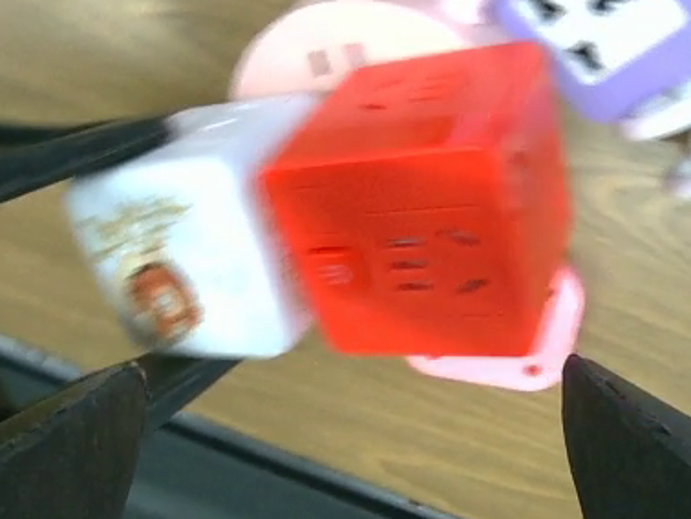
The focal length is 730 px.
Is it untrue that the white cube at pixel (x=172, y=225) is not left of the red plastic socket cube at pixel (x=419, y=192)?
yes
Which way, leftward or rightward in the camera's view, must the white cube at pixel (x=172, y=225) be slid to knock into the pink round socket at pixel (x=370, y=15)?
rightward
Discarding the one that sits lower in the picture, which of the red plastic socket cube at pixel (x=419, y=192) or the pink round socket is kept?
the pink round socket
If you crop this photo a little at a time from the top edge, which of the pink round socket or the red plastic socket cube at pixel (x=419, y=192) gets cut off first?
the pink round socket
